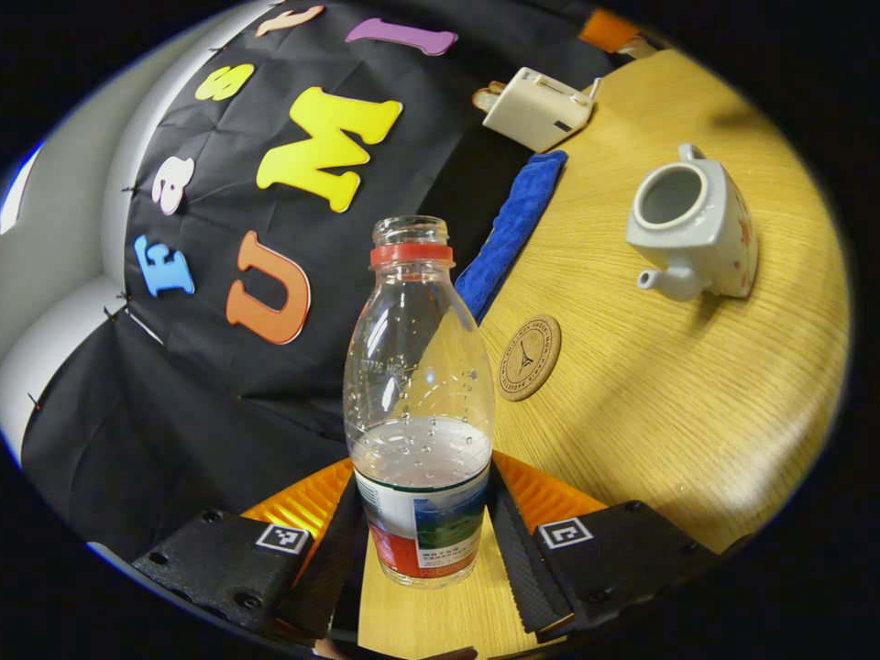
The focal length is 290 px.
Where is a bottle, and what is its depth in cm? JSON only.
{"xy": [417, 379], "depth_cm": 8.9}
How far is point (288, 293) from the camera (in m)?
0.65
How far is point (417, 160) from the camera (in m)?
0.51
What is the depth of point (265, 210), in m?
0.58
